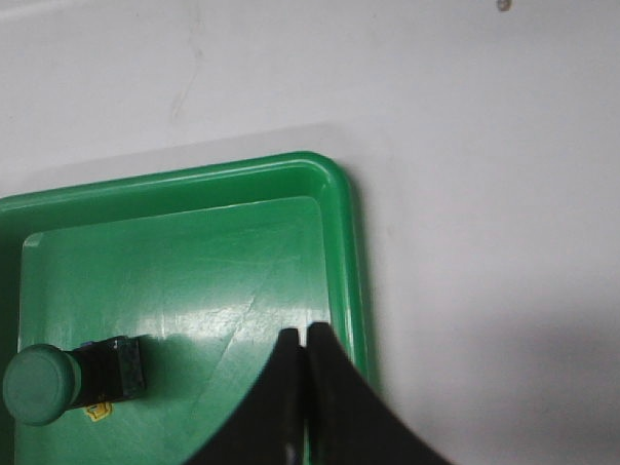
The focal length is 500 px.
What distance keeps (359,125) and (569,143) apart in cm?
11.9

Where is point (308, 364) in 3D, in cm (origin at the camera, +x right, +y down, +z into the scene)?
(0.0, 2.4, 9.4)

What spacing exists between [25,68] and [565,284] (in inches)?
15.61

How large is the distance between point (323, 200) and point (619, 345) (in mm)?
174

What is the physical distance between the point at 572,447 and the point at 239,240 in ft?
0.70

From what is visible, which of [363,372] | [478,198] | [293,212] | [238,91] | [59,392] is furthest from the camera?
[238,91]

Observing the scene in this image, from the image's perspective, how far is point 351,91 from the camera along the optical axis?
1.053 feet

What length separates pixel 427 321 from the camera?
288 mm

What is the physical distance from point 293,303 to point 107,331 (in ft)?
0.41

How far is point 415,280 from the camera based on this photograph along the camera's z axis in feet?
0.96

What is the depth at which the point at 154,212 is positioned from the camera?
330 mm

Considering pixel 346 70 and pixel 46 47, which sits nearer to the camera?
pixel 346 70

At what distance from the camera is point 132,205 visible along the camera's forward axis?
323mm

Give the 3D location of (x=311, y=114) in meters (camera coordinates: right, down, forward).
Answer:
(0.001, -0.076, 0.323)

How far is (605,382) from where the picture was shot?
0.873 feet

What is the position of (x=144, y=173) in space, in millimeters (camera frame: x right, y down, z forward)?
(-112, -40, 340)

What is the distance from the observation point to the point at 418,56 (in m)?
0.32

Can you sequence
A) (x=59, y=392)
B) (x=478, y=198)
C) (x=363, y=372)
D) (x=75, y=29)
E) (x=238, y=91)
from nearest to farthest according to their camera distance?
(x=59, y=392) < (x=363, y=372) < (x=478, y=198) < (x=238, y=91) < (x=75, y=29)

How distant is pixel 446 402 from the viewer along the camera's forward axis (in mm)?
279

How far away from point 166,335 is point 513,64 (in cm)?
26.8

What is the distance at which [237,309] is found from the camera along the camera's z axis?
31.1cm

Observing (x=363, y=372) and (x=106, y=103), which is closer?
(x=363, y=372)

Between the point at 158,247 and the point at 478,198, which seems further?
the point at 158,247
